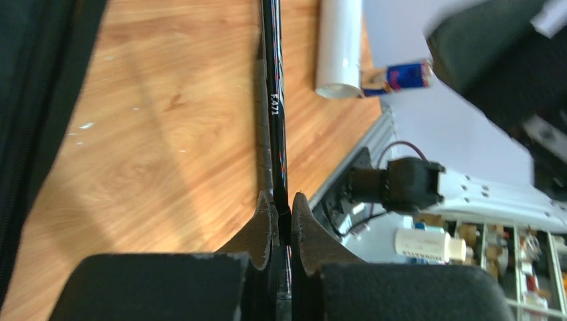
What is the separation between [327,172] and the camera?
483 mm

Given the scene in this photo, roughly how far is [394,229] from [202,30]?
678 millimetres

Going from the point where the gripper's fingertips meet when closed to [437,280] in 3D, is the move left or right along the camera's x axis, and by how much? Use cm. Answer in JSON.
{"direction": "right", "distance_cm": 1.8}

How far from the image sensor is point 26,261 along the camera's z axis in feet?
0.584

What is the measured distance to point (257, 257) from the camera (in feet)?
0.235

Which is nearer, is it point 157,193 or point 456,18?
point 456,18

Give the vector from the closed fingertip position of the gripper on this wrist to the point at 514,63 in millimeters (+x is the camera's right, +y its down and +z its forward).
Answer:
(128, -73, 11)

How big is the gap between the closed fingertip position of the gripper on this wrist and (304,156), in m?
0.281

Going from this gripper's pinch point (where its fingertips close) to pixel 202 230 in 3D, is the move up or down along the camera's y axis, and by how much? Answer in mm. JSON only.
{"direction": "down", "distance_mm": 48}

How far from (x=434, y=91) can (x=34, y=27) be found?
2.337 ft

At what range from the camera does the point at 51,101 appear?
0.180 meters

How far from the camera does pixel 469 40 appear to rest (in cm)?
13.3

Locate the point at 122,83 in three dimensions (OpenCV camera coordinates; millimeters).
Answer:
(-130, -63, 224)

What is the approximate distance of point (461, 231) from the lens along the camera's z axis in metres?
4.358

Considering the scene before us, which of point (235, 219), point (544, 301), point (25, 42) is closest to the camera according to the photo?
point (25, 42)

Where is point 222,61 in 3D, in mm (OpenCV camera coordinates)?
(-70, -107, 302)

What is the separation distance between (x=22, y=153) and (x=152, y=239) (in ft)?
0.361

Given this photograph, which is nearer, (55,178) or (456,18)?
(456,18)

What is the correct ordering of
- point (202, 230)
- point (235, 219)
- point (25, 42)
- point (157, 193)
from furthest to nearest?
point (235, 219)
point (202, 230)
point (157, 193)
point (25, 42)

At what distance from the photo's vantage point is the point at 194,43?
10.87 inches

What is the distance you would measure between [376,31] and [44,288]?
0.723 metres

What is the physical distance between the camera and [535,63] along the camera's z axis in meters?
0.156

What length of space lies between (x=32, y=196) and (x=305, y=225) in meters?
0.179

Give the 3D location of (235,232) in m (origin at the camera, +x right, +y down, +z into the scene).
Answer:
(-0.058, 0.076, 0.317)

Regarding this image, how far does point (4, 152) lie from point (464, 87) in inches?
10.41

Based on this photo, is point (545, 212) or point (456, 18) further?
point (545, 212)

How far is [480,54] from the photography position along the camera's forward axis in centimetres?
14.7
